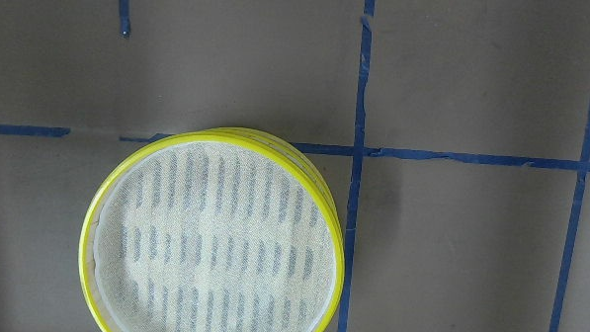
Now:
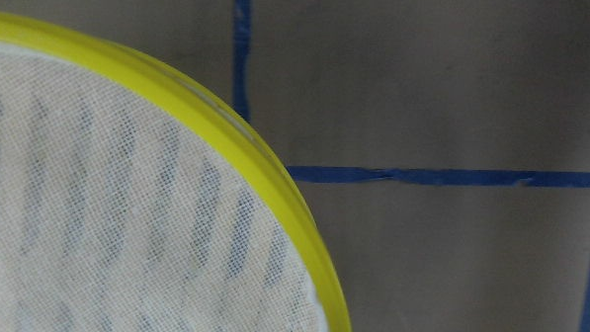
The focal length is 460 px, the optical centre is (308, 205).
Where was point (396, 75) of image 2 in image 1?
[453, 97]
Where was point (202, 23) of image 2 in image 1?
[342, 63]
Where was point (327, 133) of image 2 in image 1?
[410, 130]
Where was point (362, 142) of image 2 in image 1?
[430, 136]
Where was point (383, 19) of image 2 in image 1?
[447, 64]
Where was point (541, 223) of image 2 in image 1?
[538, 190]
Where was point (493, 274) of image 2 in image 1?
[507, 221]
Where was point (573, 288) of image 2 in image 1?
[558, 232]
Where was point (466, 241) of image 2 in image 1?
[491, 199]
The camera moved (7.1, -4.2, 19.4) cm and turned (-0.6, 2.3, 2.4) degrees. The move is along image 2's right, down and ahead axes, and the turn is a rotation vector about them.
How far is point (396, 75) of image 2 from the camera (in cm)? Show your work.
In image 1: (453, 97)
Lens distortion: small
With the camera's turn undone = (453, 97) rotated by (0.6, -2.3, -2.4) degrees = (429, 88)
Parallax in x = 429 - 396 = 33 px
Pixels from centre = 429 - 308 = 121 px
Depth = (focal length * move right - pixels from centre * move ahead) / parallax = (460 * 7.1 - 121 * 19.4) / 33 = (3266 - 2347.4) / 33 = 918.6 / 33 = 27.8 cm
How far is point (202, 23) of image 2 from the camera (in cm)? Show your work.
In image 1: (342, 63)
Lens distortion: small
With the camera's turn undone = (342, 63) rotated by (0.6, -2.3, -2.4) degrees = (317, 57)
Parallax in x = 317 - 202 = 115 px
Pixels from centre = 317 - 308 = 9 px
Depth = (focal length * move right - pixels from centre * move ahead) / parallax = (460 * 7.1 - 9 * 19.4) / 115 = (3266 - 174.6) / 115 = 3091.4 / 115 = 26.9 cm
